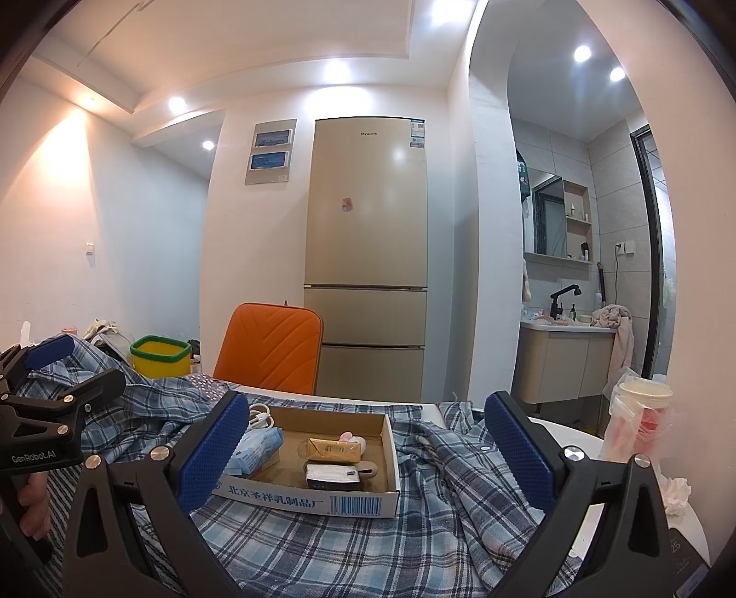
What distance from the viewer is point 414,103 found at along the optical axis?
1562 mm

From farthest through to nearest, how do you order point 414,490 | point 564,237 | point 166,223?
point 166,223, point 564,237, point 414,490

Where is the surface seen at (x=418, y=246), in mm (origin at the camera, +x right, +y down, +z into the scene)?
(213, -267, 1148)

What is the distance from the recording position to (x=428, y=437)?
0.359 m

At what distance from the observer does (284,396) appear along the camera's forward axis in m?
0.545

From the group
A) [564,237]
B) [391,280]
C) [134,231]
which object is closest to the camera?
[391,280]

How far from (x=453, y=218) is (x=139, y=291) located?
3011 mm

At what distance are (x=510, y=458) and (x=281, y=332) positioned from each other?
2.101ft

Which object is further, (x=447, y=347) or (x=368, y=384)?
(x=447, y=347)

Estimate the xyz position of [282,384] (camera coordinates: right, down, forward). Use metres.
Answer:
(-0.198, 0.172, 0.621)

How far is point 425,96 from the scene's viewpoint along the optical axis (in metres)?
1.552

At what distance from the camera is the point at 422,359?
117.9cm

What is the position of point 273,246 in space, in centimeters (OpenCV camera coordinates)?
(-59.4, -39.9, 167.9)

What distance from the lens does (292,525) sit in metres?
0.210

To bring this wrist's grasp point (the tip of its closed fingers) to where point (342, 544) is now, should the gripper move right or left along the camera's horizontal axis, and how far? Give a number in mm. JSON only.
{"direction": "left", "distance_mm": 24}

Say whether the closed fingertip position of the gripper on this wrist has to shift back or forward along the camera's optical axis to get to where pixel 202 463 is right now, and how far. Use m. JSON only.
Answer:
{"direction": "back", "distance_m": 0.063}

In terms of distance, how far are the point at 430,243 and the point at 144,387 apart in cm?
159.9

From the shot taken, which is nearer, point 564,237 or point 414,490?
point 414,490

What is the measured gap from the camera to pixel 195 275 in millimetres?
3064

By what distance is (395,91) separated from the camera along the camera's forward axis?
5.109 ft

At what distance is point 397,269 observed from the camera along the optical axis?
115.6 cm

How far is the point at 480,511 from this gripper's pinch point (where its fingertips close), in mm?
208

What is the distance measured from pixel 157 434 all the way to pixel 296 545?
0.277 metres

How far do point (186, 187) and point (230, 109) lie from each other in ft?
5.128

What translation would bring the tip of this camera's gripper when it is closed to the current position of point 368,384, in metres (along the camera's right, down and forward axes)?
(0.000, 0.283, 1.063)

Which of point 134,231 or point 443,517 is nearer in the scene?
point 443,517

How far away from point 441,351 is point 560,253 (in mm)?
1070
